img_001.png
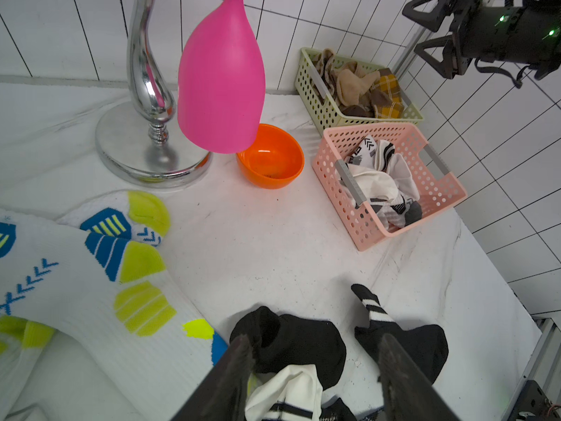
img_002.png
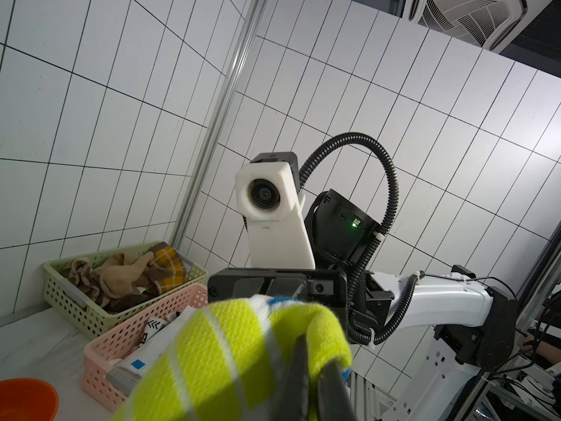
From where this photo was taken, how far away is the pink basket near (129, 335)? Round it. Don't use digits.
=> Fifty-two centimetres
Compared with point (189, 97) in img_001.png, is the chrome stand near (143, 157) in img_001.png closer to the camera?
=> No
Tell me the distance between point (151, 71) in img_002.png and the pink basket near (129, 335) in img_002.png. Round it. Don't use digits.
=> Fifty-four centimetres
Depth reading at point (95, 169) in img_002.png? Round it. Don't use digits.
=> Fifty-seven centimetres
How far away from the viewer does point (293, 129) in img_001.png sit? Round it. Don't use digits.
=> Fifty-one centimetres
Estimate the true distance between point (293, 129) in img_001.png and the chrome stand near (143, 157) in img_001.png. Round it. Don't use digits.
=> Twenty-nine centimetres
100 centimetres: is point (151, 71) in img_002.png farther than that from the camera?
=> No
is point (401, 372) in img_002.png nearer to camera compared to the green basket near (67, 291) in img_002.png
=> No
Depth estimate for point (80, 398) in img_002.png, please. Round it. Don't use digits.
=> Forty-three centimetres
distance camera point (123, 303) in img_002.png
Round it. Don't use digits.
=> Fifty-seven centimetres
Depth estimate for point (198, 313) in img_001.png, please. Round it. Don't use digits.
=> Twenty-nine centimetres
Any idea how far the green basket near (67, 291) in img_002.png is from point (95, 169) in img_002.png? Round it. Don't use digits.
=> Twenty-four centimetres
